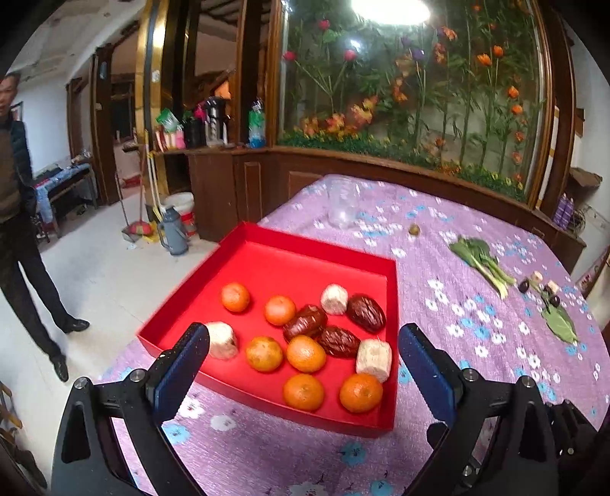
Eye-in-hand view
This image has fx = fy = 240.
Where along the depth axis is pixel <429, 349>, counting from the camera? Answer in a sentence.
Along the camera's viewing axis, pixel <429, 349> is 8.3 cm out.
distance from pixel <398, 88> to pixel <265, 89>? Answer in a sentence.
The Euclidean distance from pixel <398, 88> to pixel <265, 89> measures 81.7 cm.
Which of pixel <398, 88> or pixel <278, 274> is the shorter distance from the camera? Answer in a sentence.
Depth-wise, of pixel <398, 88> and pixel <278, 274>, the nearer is pixel <278, 274>.
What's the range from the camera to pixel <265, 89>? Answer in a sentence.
The camera is separated from pixel <265, 89> by 120.1 cm.
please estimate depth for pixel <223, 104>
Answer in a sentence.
The camera is separated from pixel <223, 104> by 146.5 cm.
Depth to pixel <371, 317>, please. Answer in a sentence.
The distance between the camera and pixel <371, 317> comes out to 24.1 cm.
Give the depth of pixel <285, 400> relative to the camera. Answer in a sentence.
Pixel <285, 400> has a depth from the camera of 16.4 cm.
